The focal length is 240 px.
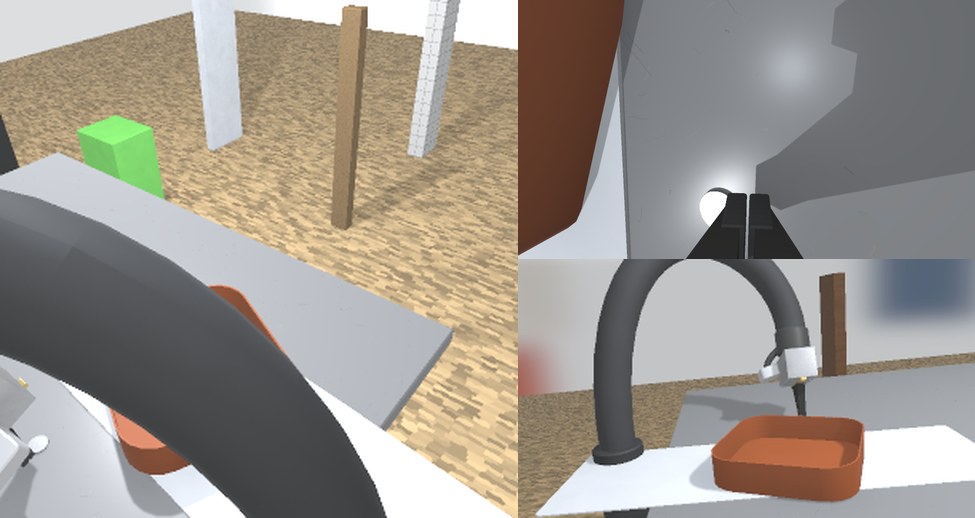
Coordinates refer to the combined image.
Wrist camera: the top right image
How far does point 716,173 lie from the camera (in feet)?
0.373

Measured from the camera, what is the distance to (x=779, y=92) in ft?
0.306

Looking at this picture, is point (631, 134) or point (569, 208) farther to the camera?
point (569, 208)

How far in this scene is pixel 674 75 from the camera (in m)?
0.111

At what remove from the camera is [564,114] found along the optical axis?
0.372 ft

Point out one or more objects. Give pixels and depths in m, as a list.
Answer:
- coin [713, 205]: 0.116 m

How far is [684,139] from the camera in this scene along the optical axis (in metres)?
0.117

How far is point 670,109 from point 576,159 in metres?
0.065

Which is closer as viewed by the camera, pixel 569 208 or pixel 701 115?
pixel 701 115

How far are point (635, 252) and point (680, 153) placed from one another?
82mm

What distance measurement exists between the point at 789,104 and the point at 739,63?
26mm

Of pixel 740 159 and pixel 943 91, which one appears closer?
pixel 943 91

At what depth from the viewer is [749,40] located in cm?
9.4

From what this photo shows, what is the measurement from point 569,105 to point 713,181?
2.99 inches

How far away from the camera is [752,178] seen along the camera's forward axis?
107 millimetres

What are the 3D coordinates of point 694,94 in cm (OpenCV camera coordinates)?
(-2.3, -1.6, 10.9)

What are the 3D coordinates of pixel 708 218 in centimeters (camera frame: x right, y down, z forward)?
(-1.9, 4.4, 11.9)

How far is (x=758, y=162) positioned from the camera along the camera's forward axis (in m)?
0.104
